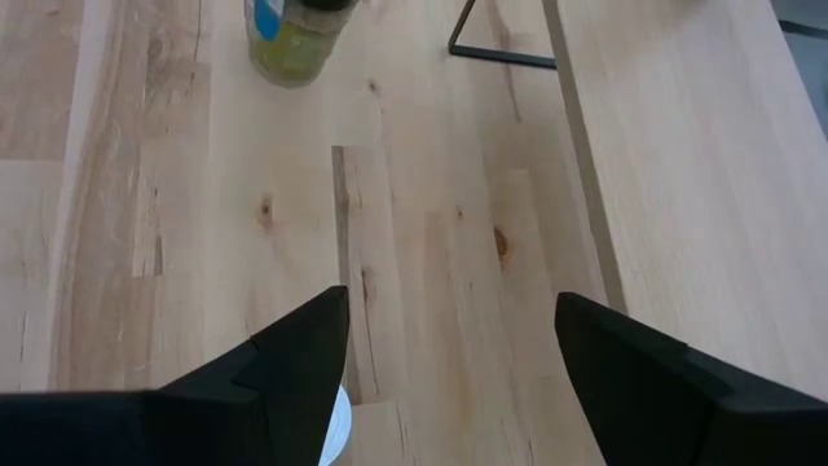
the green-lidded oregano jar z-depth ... 0.278 metres
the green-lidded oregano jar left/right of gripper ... left
